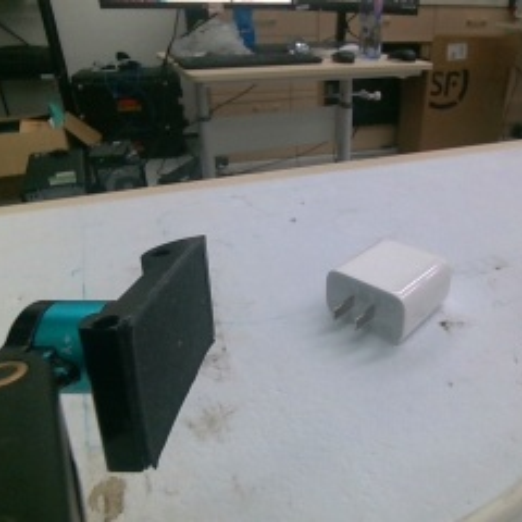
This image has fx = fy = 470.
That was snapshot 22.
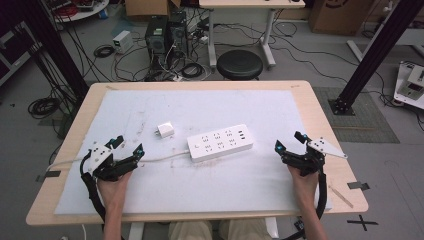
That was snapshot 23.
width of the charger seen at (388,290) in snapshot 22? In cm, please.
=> 5.6
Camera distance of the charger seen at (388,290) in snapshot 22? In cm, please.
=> 22.3
